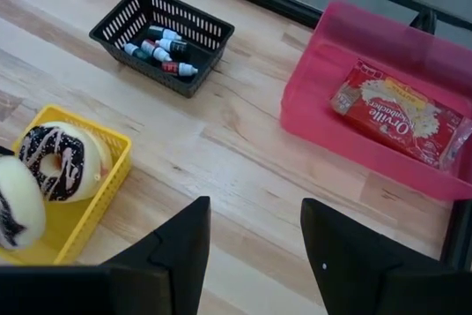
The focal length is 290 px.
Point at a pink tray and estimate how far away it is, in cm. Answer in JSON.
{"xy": [362, 115], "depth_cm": 37.4}
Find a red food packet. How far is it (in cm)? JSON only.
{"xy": [401, 111], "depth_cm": 37.8}
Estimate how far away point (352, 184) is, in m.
0.359
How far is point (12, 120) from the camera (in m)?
0.373
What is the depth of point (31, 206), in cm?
23.6
